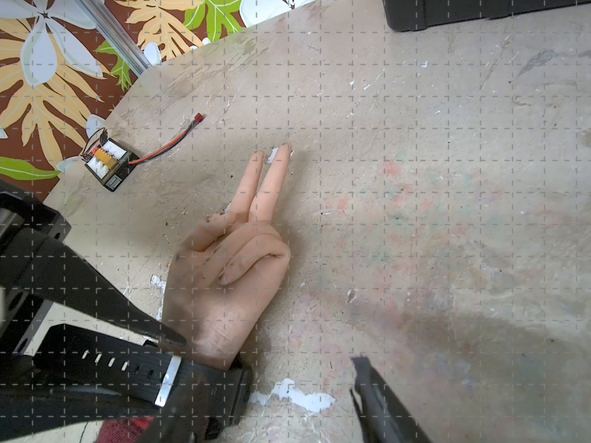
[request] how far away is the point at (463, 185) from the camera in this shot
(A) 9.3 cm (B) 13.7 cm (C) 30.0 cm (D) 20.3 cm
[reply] (D) 20.3 cm
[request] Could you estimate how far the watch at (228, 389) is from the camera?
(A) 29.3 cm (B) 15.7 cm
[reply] (B) 15.7 cm
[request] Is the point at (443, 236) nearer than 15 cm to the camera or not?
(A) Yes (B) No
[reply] (B) No
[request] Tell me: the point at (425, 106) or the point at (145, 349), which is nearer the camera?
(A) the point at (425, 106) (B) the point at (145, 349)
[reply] (B) the point at (145, 349)
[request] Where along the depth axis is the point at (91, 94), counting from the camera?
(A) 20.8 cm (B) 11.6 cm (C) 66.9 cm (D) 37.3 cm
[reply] (C) 66.9 cm
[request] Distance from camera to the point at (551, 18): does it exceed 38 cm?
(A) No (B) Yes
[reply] (A) No
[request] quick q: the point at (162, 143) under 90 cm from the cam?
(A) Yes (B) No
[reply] (A) Yes
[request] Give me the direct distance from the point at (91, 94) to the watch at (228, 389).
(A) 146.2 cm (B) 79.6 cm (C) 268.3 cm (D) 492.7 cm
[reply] (B) 79.6 cm
